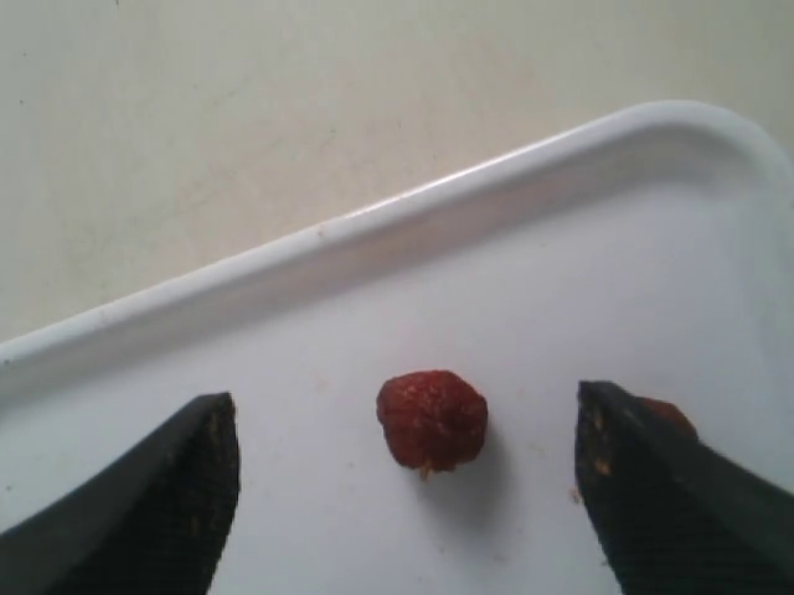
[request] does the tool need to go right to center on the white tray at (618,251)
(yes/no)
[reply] yes
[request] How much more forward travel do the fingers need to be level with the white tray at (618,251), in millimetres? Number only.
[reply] 52
